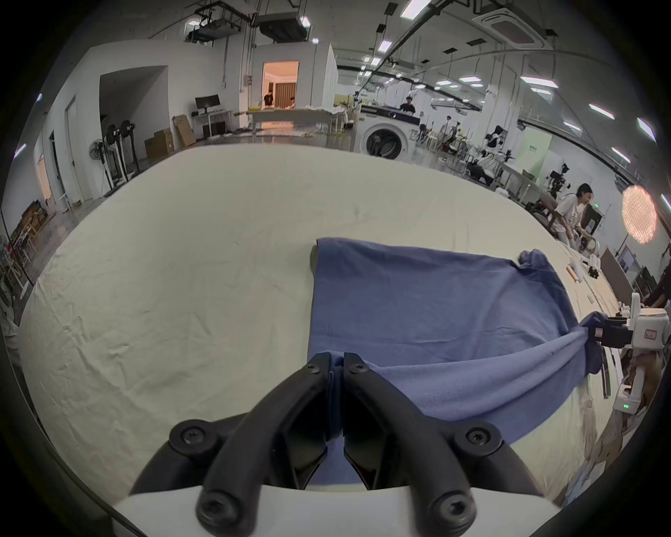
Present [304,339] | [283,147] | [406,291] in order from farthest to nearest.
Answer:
[283,147]
[406,291]
[304,339]

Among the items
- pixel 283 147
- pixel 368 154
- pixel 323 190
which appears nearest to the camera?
pixel 323 190

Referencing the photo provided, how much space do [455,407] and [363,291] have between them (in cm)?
15.6

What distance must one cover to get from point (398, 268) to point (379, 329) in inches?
4.01

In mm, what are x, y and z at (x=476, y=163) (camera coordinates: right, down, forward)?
(3329, -2511, 3494)

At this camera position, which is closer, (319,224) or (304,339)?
(304,339)

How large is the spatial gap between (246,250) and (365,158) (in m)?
0.646

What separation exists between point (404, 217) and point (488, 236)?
0.783 ft

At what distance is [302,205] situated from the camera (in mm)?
355

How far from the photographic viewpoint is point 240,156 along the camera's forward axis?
1.928ft

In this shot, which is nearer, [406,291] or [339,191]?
[406,291]

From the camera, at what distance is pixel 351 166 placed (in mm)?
575

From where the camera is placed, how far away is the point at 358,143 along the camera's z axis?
64.41 inches

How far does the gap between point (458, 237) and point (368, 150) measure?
174.2 cm

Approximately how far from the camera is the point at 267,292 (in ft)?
0.700

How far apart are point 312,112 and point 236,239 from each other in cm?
166.6

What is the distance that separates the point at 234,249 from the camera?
25.4cm

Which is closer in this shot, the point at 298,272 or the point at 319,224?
the point at 298,272

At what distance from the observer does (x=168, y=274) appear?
8.12 inches

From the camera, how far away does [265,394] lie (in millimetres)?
140

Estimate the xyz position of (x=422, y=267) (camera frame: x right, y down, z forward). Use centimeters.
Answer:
(12.0, -0.2, 25.9)

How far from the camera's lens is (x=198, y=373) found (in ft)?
0.451

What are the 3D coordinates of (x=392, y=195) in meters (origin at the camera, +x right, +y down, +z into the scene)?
(0.136, -0.177, 0.444)
